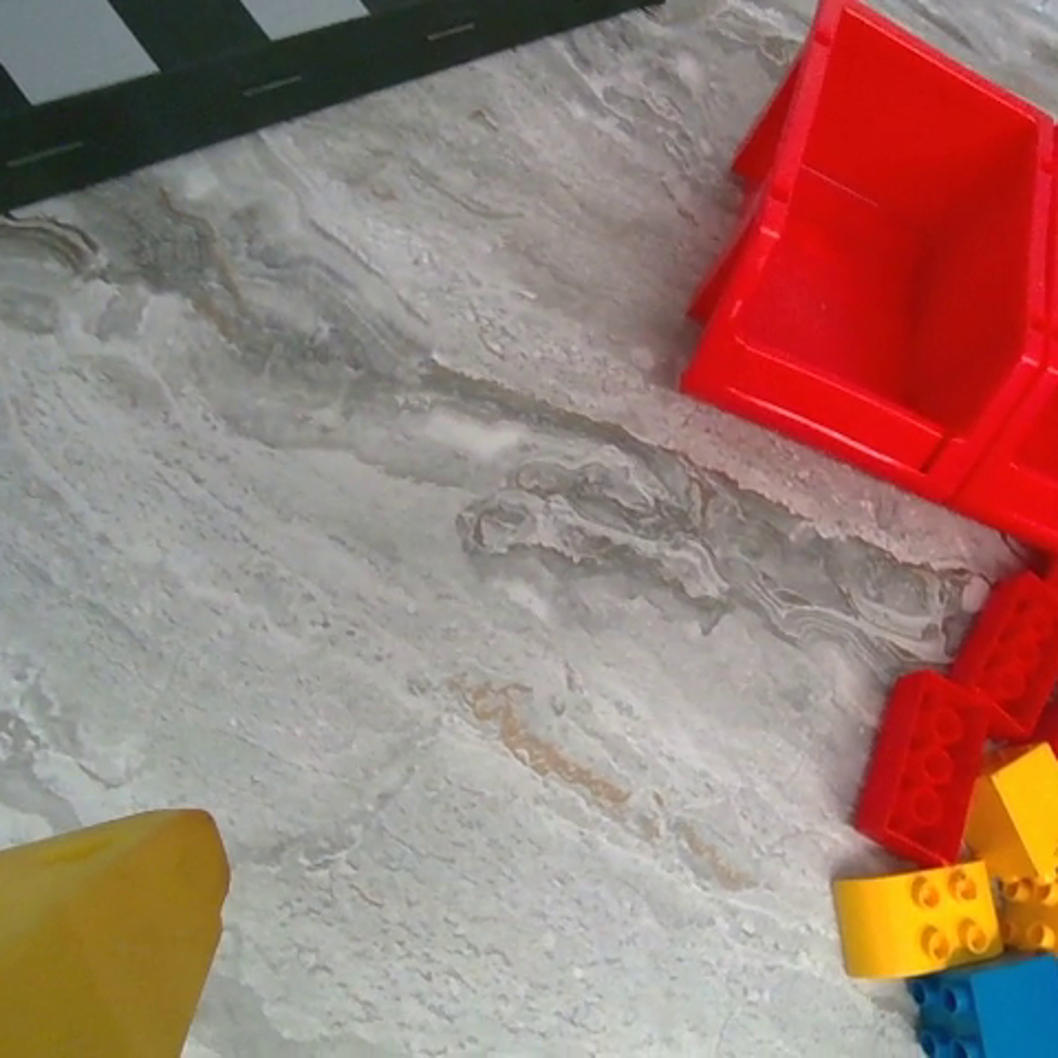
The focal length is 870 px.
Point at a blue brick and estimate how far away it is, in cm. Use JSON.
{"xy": [999, 1008], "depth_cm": 28.1}
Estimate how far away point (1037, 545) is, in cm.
36.3
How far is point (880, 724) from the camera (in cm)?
33.7
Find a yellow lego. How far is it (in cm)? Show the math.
Location: (918, 924)
Edges: (841, 932), (996, 912)
Apparent size = sqrt((996 - 841)^2 + (932 - 912)^2) = 156 px
Real size: about 5.7 cm
Distance from the camera = focal length * real size / apparent size = 870 * 5.7 / 156 = 31.8 cm
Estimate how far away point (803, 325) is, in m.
0.39
